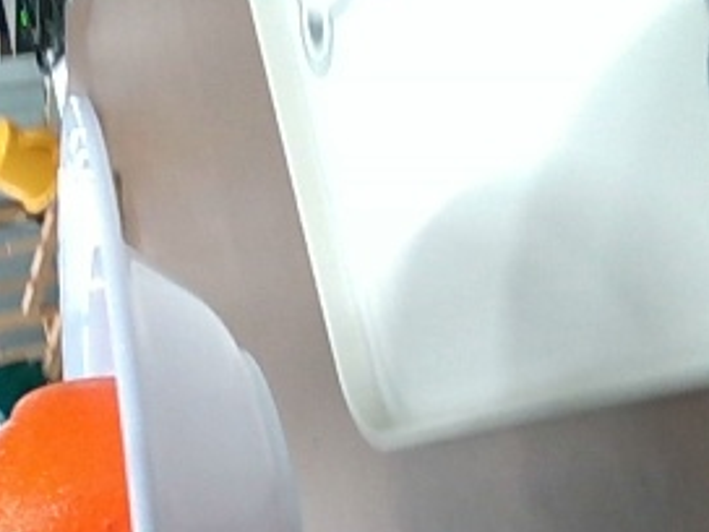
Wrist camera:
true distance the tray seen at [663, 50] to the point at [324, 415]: 30.3 cm
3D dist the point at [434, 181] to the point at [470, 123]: 3.2 cm
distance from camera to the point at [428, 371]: 36.9 cm
